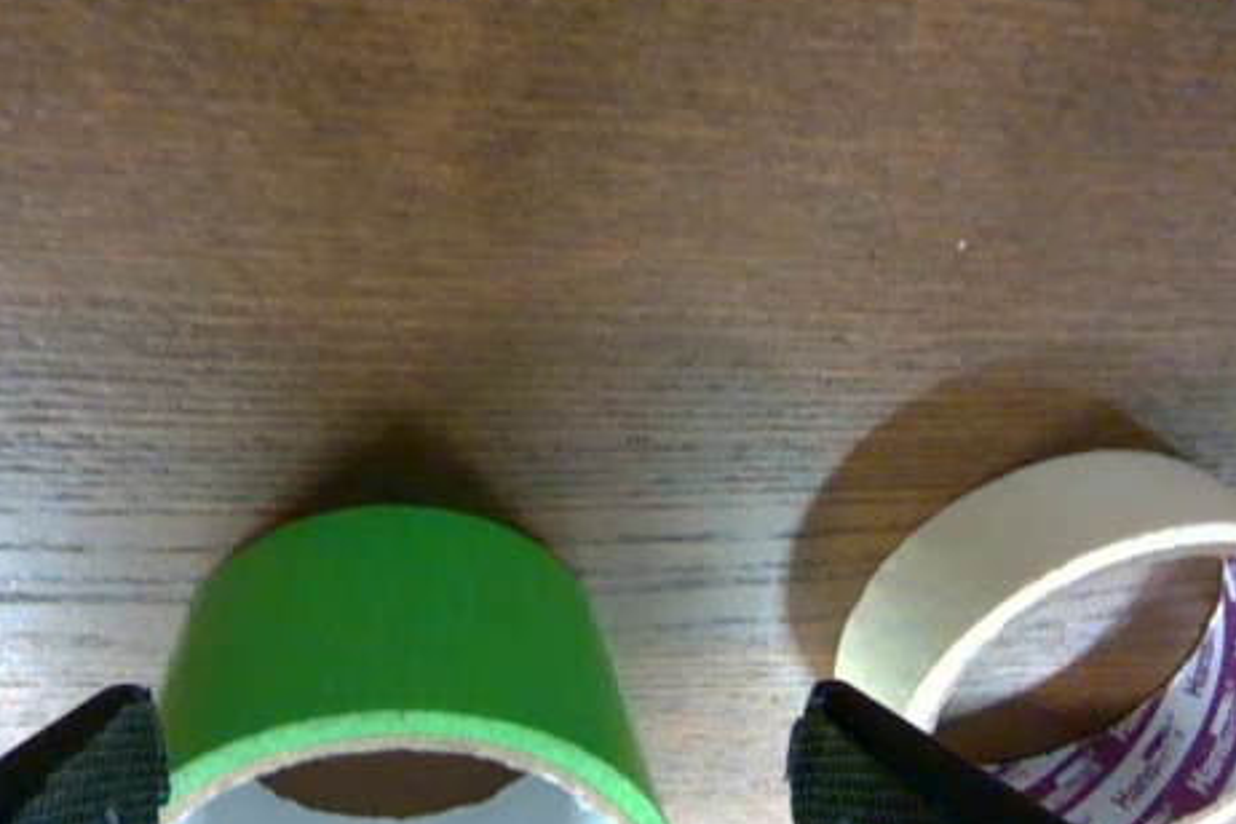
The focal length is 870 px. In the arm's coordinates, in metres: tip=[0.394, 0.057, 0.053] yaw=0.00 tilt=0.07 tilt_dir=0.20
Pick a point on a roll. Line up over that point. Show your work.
Roll: pixel (1151, 782)
Going straight down, the gripper lands at: (462, 452)
Gap right in the image ≈ 0.148 m
Gap up in the image ≈ -0.076 m
Image right, in the arm's axes = (cos(yaw), sin(yaw)) = (cos(0.00), sin(0.00)) = (1.000, 0.000)
Image up, in the arm's axes = (-sin(yaw), cos(yaw)) = (0.000, 1.000)
Move = gap right * image right + gap up * image up = 0.148 * (1.000, 0.000) + (-0.076) * (0.000, 1.000) = (0.148, -0.076) m
Goal = tip + move = (0.394, 0.057) + (0.148, -0.076) = (0.542, -0.019) m
Length of the move = sqrt(0.148^2 + (-0.076)^2) = 0.166 m
Already lined up (within 0.02 m)? 0.166 >= 0.02, so no
